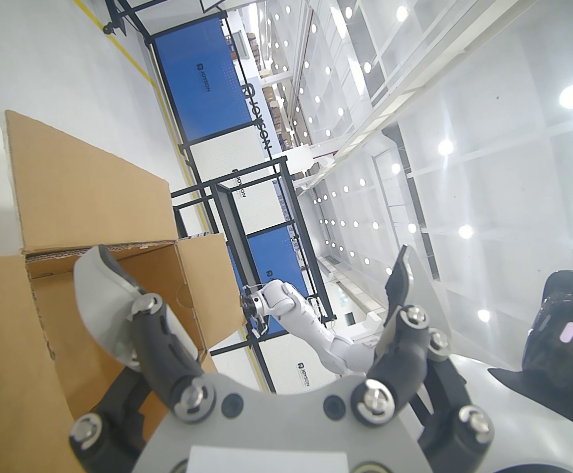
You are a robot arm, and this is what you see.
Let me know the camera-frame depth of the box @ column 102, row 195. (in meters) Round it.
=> 0.27 m
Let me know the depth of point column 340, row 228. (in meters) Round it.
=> 7.32 m
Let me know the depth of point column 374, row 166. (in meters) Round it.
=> 6.20 m
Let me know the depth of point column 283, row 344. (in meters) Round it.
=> 3.29 m
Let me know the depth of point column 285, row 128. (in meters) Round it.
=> 6.45 m
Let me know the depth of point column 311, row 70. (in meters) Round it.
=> 6.01 m
